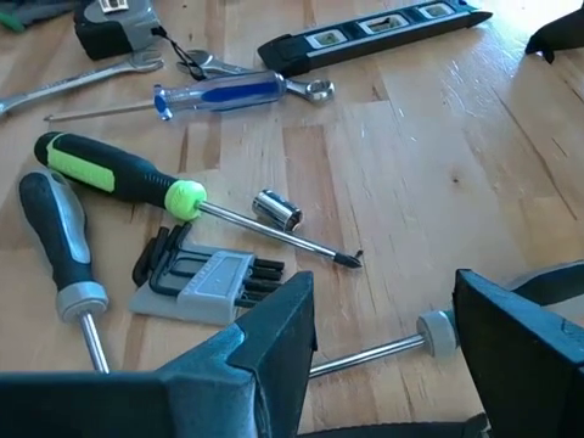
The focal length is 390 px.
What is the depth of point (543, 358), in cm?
6.4
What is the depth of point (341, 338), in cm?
19.6
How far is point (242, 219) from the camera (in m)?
0.231
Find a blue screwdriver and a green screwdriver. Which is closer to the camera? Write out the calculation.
Blue screwdriver: pixel (217, 95), depth ≈ 29.0 cm
Green screwdriver: pixel (119, 174), depth ≈ 22.8 cm
Compare the depths: 22.8 < 29.0
Answer: green screwdriver
